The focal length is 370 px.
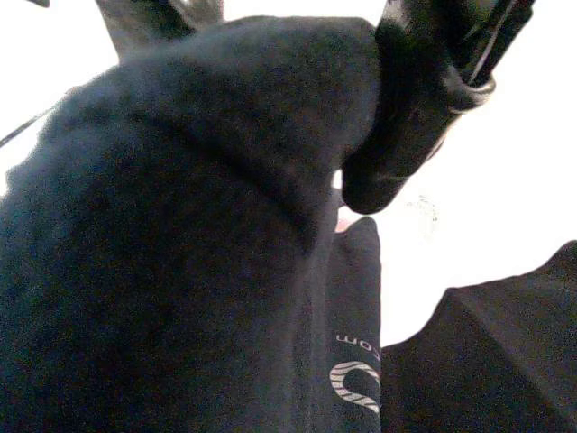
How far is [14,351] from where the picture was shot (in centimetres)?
6.3

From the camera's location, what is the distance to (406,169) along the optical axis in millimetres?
70

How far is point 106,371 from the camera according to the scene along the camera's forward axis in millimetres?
75

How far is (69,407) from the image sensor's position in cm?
6.5

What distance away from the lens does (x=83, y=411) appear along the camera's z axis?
65 mm
